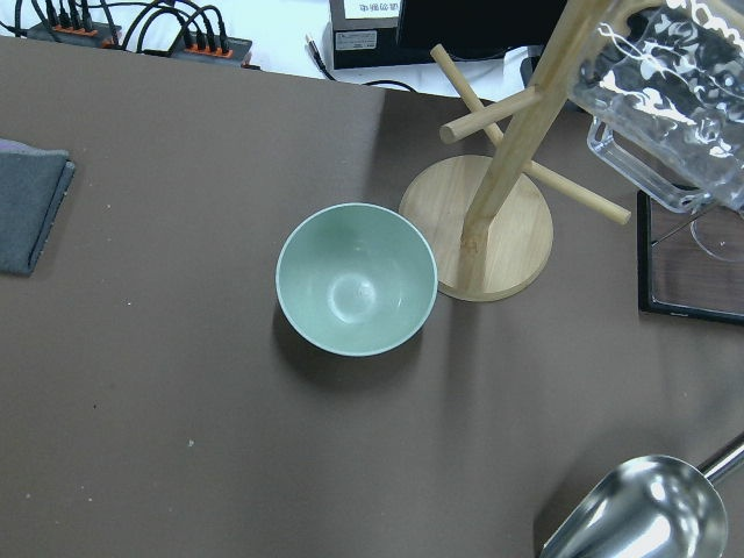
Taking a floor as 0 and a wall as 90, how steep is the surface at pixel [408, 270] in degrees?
Around 53 deg

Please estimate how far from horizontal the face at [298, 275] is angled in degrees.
Around 57 deg

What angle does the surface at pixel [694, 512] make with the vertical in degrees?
Around 44 deg

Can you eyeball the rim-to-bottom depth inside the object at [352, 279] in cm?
Around 4.7 centimetres

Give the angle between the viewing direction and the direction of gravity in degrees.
Around 18 deg

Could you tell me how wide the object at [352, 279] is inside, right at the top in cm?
Around 12.5 centimetres

